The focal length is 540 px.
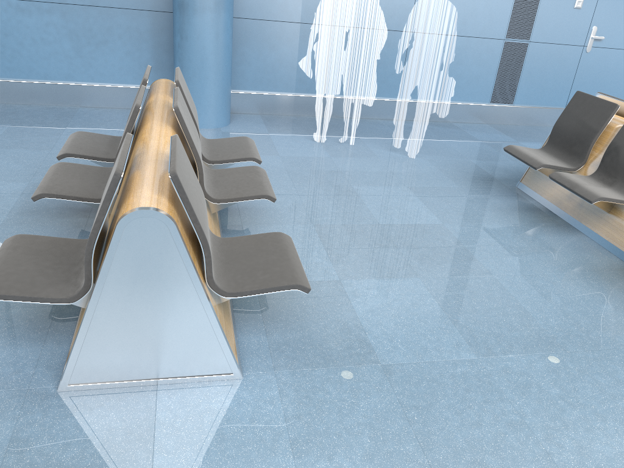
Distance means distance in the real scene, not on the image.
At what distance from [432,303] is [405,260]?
0.48m

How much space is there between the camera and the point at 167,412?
2096 millimetres

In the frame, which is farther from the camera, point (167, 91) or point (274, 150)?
point (274, 150)

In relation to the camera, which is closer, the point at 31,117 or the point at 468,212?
the point at 468,212

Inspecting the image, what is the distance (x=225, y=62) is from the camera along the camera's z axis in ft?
17.8

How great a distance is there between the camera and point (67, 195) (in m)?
2.85

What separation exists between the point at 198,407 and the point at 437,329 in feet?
4.18

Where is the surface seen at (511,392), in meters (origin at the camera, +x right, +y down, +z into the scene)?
(0.88, 0.70, 2.39)

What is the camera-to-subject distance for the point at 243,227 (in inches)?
142

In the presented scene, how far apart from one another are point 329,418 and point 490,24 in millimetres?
5792

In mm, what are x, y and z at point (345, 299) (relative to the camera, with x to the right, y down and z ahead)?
(181, 356, 2938)

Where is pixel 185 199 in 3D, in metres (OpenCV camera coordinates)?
(-0.46, -0.13, 1.98)

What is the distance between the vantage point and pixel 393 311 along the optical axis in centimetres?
288

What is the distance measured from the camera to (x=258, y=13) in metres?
5.88

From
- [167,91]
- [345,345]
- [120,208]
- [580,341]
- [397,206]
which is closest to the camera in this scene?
[120,208]

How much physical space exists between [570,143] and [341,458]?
3492mm

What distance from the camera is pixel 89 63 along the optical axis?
575 cm

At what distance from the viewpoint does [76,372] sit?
6.95ft

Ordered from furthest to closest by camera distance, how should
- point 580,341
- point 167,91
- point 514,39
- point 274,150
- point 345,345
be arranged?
point 514,39 > point 274,150 > point 167,91 > point 580,341 > point 345,345

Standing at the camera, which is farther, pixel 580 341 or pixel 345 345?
pixel 580 341

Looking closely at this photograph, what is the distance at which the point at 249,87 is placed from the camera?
20.4ft

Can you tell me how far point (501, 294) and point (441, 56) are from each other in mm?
2631

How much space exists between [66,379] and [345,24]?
409 cm
